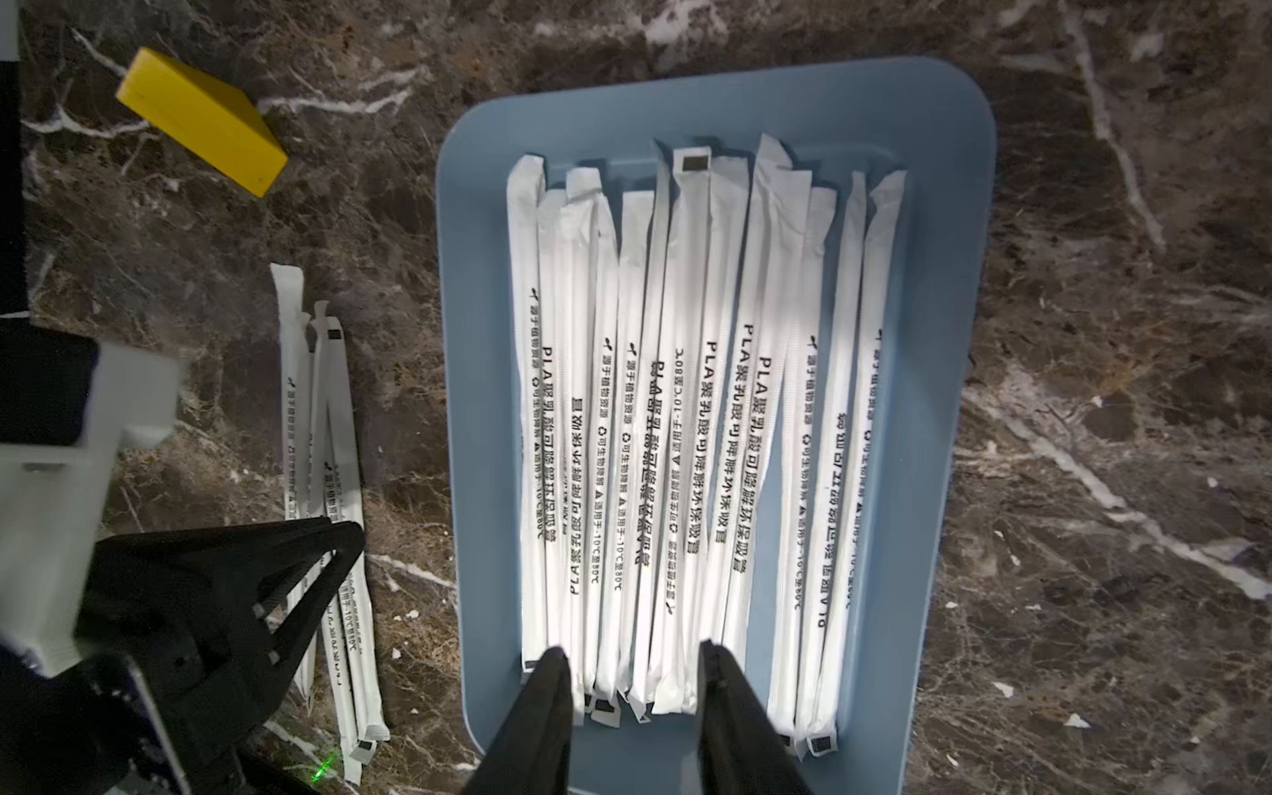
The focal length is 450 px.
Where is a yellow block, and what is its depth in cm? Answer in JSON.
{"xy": [199, 121], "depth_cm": 21.2}
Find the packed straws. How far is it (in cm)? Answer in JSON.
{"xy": [688, 414], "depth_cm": 19.2}
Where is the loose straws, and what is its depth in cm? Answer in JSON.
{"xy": [324, 447], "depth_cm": 25.3}
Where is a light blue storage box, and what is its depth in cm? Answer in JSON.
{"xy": [757, 103], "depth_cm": 15.3}
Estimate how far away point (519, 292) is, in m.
0.196
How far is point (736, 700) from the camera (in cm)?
7.4
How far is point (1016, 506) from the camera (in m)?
0.179
